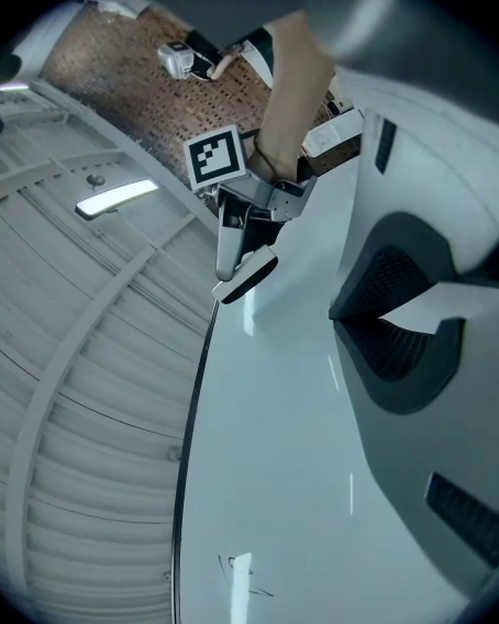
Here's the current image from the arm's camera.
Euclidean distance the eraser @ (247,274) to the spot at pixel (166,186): 112.4 inches
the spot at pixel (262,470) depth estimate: 4.7 inches
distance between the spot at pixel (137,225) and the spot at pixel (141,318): 44.3 inches
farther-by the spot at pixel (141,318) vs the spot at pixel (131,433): 19.0 inches
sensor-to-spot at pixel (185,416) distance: 48.0 inches
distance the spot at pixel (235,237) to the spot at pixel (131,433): 54.8 inches
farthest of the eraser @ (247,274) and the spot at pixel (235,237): The eraser @ (247,274)
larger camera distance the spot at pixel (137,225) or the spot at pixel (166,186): The spot at pixel (166,186)
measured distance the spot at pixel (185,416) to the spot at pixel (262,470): 57.0 inches
